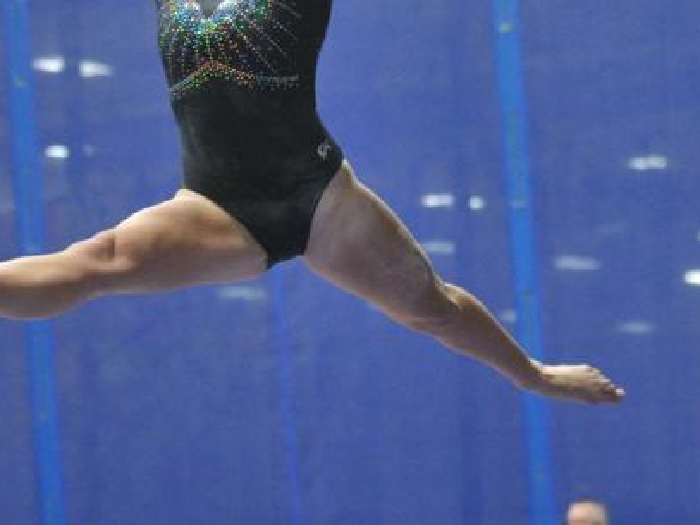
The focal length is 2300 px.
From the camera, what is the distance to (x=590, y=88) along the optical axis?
10136 mm

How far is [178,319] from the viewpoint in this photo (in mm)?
10831

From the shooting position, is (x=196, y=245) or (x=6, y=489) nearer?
(x=196, y=245)

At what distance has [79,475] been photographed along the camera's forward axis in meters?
11.0

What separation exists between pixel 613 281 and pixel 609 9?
1196 mm

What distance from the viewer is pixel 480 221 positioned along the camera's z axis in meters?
10.3

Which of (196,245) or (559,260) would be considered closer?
(196,245)

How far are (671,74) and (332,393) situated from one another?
2.10 m

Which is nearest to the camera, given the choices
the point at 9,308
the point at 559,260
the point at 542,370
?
the point at 9,308

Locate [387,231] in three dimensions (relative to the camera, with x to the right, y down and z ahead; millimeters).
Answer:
(84, -69, 5093)

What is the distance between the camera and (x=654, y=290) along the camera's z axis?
9988 mm

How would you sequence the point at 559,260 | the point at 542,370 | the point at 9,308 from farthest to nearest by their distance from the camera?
the point at 559,260
the point at 542,370
the point at 9,308

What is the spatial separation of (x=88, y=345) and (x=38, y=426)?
0.47 meters

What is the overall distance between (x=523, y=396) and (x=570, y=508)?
1.86 feet

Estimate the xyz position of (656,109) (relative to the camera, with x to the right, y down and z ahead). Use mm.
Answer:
(1329, -666, 10027)

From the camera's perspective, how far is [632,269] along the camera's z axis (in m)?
10.0

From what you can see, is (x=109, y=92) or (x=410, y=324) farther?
(x=109, y=92)

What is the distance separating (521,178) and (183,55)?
17.4 ft

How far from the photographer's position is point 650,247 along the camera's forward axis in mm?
10001

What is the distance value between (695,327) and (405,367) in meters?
1.34

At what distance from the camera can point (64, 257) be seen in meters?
4.71

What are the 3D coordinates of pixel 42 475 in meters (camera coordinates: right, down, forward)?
(-1.48, 1.03, 11.08)

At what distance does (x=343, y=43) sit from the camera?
10580 mm
